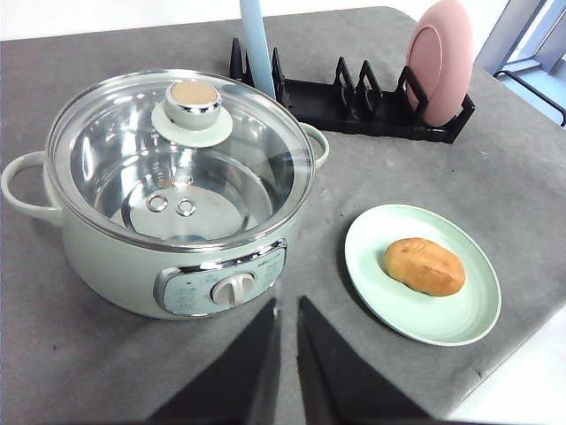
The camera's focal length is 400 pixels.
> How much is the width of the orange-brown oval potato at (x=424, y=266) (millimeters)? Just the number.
65
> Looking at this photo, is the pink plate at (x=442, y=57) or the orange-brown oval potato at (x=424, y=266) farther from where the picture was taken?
pink plate
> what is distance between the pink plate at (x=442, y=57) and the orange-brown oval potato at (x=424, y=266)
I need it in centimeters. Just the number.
33.6
